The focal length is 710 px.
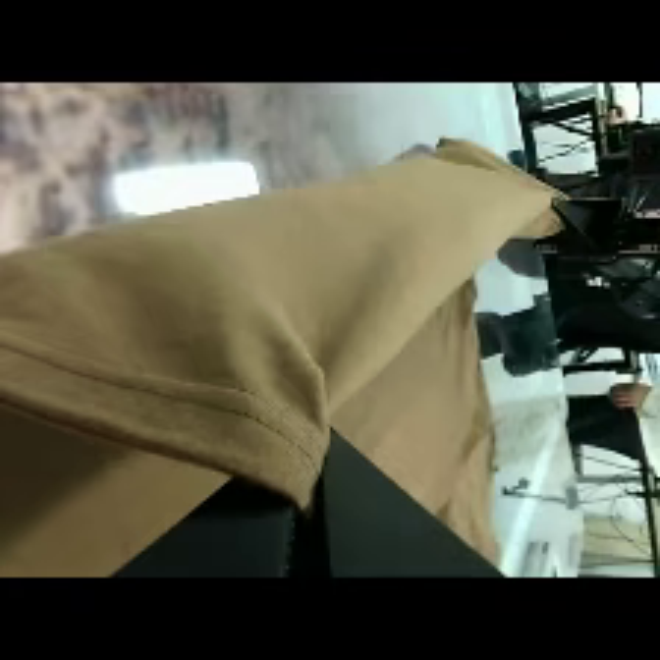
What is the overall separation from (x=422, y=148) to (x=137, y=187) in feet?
1.419

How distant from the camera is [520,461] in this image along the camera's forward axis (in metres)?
0.911

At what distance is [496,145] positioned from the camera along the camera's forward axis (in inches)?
38.24

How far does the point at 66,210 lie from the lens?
31.0 centimetres

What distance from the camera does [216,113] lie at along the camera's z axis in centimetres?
41.5

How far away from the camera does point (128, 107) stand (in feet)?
1.150

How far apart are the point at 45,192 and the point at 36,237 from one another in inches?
0.83

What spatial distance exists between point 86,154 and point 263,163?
0.499ft

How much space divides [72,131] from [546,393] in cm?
90.5

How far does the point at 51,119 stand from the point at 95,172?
0.030 meters

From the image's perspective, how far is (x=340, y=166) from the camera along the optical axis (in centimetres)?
54.9

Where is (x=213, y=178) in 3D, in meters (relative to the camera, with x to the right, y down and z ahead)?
(-0.055, -0.094, 0.406)

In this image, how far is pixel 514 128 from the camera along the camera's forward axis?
107.7cm

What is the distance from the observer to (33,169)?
0.297 m

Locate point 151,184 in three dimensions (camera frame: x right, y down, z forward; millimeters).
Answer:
(-80, -80, 359)

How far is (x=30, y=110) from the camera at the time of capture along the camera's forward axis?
11.78 inches

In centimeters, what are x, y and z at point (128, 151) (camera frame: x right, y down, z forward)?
(-8.9, -9.3, 34.7)

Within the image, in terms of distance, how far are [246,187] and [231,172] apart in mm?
15
